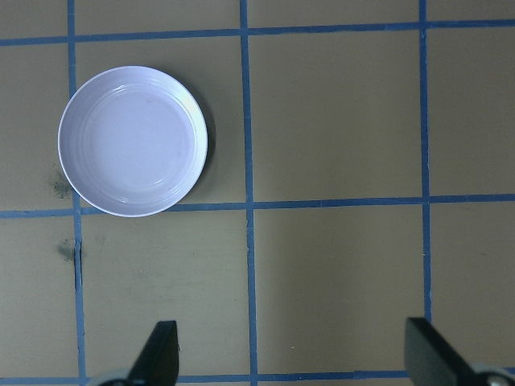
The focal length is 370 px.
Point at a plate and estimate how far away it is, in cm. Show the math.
Location: (133, 134)
Endpoints: (132, 66), (132, 216)
Apparent size = 216 − 66 = 150 px
Real size ≈ 19.8 cm
Depth = focal length × real size / apparent size = 370 × 19.8 / 150 = 48.8 cm
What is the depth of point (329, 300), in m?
0.509
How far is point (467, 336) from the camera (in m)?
0.506
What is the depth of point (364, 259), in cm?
50.8
